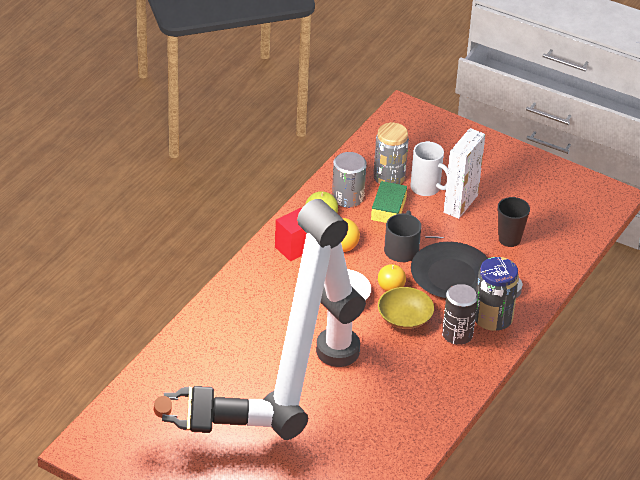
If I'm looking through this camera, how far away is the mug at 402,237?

About 4.45 m.

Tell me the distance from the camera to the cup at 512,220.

About 4.48 m.

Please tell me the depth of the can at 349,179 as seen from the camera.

About 4.56 m.

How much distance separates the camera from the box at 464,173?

About 4.52 m.

